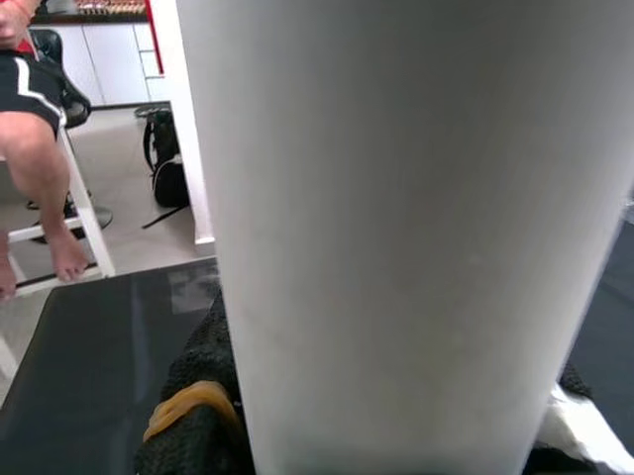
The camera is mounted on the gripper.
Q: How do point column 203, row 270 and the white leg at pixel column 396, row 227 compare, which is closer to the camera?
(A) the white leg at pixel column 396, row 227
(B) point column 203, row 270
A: (A)
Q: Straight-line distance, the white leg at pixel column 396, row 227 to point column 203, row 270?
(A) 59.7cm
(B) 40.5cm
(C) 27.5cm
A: (C)
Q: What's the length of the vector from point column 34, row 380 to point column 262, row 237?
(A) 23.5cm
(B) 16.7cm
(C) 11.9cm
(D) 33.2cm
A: (A)
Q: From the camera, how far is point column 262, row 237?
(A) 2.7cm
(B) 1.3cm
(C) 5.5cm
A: (C)
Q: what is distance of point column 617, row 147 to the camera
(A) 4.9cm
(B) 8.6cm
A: (A)
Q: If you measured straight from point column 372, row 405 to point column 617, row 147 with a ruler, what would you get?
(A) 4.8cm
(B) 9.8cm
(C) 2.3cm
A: (A)
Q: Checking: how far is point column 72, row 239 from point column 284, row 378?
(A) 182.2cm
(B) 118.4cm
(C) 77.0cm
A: (B)
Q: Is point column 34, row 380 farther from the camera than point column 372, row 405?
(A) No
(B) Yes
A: (B)
